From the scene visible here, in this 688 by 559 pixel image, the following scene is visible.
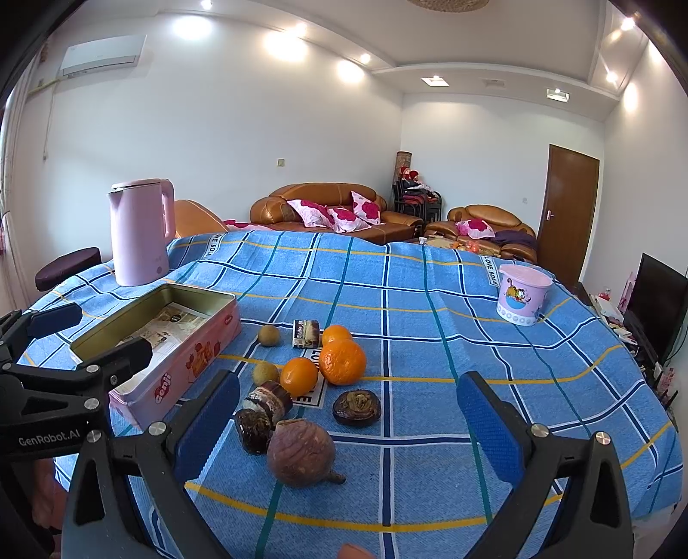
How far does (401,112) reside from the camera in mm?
3878

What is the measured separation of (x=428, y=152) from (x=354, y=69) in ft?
6.246

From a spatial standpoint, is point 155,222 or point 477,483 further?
point 155,222

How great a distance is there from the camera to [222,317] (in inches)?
11.21

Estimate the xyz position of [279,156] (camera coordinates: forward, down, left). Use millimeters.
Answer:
(2569, -1551, 749)

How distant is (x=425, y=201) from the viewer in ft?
12.106

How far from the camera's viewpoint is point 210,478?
0.143m

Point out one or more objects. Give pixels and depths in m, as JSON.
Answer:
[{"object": "flat dark fruit", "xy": [357, 406], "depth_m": 0.210}, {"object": "small packet", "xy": [306, 332], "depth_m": 0.298}, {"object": "pink kettle", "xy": [138, 232], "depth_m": 0.394}, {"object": "brown round fruit", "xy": [301, 452], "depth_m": 0.142}, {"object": "open tin box", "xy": [189, 370], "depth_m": 0.228}, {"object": "round table", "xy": [538, 387], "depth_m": 0.248}]

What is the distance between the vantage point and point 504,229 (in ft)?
10.258

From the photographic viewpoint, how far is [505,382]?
259 millimetres

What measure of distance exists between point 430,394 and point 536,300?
27.6 cm

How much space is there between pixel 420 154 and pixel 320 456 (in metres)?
4.800

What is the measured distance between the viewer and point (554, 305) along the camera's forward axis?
14.97 inches

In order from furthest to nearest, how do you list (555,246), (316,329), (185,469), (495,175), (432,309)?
(495,175) > (555,246) > (432,309) > (316,329) > (185,469)

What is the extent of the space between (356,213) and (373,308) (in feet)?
9.147

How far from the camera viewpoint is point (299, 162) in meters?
2.802

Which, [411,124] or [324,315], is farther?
[411,124]

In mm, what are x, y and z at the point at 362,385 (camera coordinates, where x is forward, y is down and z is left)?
(258, 91, -16)
